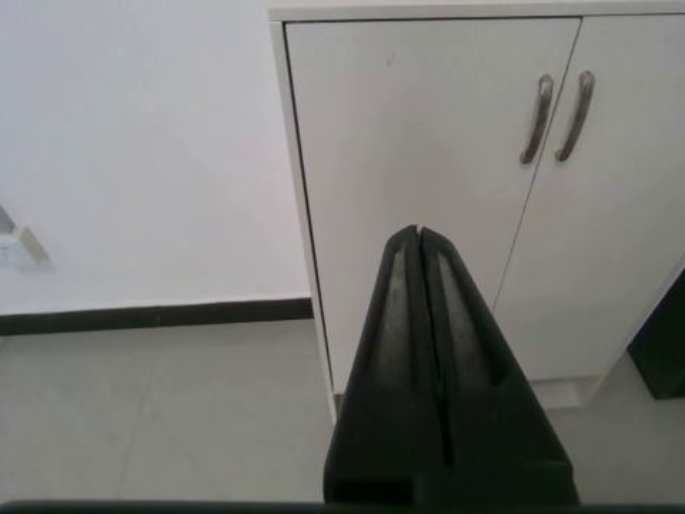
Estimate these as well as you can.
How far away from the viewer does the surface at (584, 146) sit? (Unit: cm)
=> 47.2 centimetres
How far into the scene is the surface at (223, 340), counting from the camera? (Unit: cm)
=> 108.7 centimetres
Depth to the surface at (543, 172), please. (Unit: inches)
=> 19.4 inches
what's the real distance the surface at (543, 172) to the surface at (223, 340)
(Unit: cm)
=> 81.8 centimetres
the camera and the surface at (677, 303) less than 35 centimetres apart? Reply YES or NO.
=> NO
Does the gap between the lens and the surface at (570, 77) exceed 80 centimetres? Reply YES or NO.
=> NO
